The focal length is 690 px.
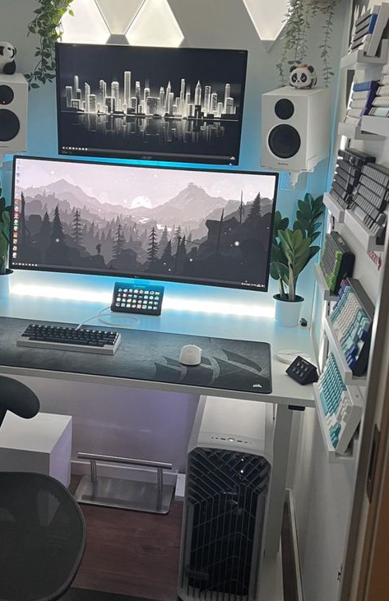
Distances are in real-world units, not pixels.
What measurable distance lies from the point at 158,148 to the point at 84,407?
3.59 ft

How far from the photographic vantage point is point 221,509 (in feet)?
6.88

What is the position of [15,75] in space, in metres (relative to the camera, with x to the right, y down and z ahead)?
(-0.64, -0.81, 2.40)

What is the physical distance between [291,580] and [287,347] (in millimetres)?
774

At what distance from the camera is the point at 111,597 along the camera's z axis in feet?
7.13

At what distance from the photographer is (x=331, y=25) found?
241 cm

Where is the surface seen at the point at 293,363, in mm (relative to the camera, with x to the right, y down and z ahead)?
(305, 195, 2158)

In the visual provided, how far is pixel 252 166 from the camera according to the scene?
8.47 feet

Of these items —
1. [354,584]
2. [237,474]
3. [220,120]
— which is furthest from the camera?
[220,120]

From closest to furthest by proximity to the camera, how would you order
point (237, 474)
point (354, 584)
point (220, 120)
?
point (354, 584) → point (237, 474) → point (220, 120)

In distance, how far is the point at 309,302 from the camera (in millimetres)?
2670

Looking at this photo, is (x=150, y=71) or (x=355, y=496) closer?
(x=355, y=496)

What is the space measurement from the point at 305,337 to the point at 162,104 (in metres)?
0.99

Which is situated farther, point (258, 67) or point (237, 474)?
point (258, 67)

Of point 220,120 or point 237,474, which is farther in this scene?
point 220,120

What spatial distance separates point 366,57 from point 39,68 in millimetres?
1458

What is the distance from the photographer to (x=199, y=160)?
2.49 metres

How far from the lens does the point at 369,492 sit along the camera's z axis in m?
1.04

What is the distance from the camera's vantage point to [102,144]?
2521 mm

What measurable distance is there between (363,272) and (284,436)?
0.71m

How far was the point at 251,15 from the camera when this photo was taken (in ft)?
8.02

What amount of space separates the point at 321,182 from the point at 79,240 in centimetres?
93

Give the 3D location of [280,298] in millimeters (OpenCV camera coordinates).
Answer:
(313, -7, 2547)
